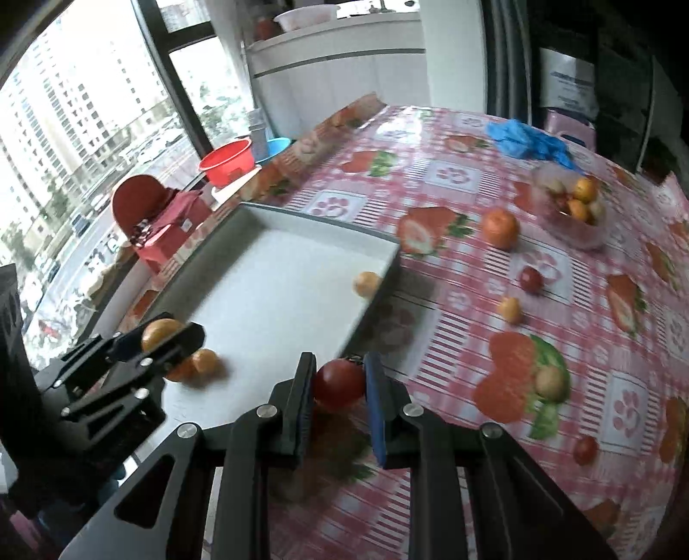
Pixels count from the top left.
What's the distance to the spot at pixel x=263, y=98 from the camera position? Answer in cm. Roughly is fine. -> 141 centimetres
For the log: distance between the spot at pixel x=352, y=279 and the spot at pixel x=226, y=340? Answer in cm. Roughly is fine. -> 14 centimetres
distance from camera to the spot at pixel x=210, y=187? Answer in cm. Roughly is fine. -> 140 centimetres
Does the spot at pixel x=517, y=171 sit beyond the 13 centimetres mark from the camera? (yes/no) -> yes
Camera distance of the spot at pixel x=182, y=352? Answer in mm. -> 136 millimetres
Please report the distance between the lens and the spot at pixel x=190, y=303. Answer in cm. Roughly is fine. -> 27 centimetres
